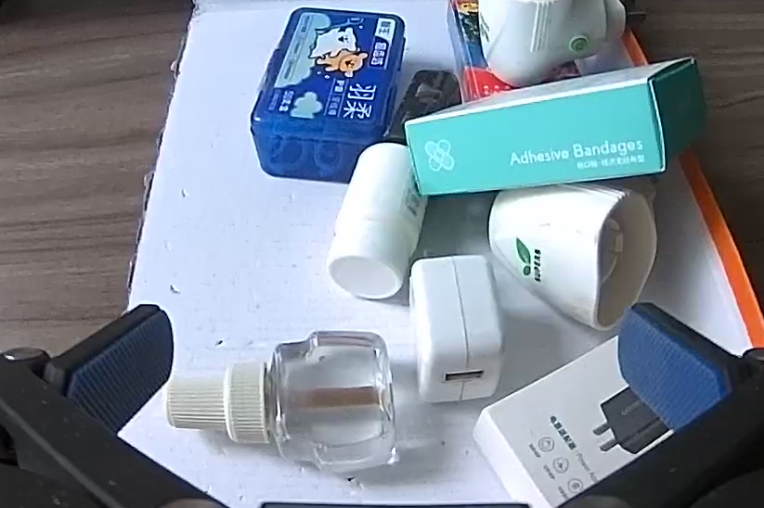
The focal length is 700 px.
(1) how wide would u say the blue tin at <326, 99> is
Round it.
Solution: 6cm.
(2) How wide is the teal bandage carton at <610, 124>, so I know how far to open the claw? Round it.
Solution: 3cm.
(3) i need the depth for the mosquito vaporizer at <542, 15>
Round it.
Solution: 29cm.
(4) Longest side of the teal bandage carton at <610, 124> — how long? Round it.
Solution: 12cm.
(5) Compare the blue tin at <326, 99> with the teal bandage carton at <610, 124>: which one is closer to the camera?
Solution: The teal bandage carton.
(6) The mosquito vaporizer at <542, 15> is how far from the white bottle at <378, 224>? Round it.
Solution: 11cm.
